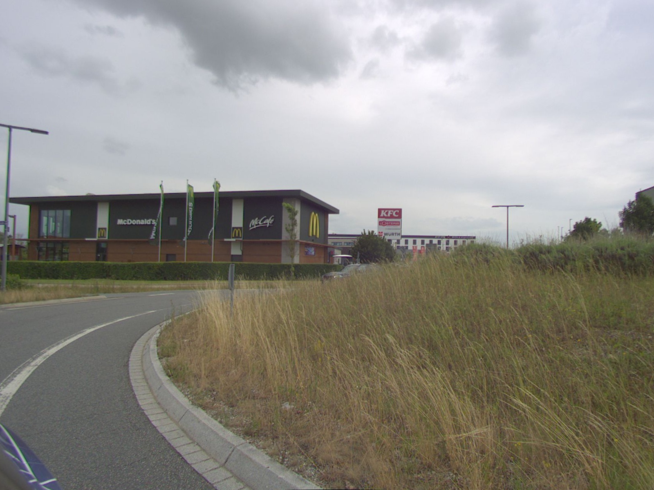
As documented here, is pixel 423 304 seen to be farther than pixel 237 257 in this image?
No

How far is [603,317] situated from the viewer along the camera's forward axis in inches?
196

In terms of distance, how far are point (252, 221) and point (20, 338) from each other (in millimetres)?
39000

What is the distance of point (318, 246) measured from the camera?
164 ft

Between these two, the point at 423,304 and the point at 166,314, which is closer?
the point at 423,304

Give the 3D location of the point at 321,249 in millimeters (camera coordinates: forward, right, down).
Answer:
(54933, -805, 583)

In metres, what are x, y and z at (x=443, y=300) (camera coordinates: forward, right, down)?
(6.71, 1.94, 0.90)

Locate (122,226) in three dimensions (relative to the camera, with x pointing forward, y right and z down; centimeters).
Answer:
(5137, -2542, -226)

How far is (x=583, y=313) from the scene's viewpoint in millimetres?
5195

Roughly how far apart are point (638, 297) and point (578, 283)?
1.19 metres

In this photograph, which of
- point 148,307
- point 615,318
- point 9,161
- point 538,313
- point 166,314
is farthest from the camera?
point 9,161

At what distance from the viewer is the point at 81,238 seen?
53.3 m

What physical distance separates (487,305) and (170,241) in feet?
159

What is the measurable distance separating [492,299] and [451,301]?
64cm

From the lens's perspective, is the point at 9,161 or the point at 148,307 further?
the point at 9,161

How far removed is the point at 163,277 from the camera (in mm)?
34538

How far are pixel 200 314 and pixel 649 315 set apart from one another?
971cm

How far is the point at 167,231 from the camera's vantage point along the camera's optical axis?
49.8m

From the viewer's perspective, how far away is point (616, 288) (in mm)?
5793

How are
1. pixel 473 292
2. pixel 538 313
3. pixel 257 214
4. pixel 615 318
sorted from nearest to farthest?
pixel 615 318, pixel 538 313, pixel 473 292, pixel 257 214

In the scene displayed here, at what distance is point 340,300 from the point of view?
9.40 m

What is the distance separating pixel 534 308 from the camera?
5695mm

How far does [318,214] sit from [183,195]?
1655 cm
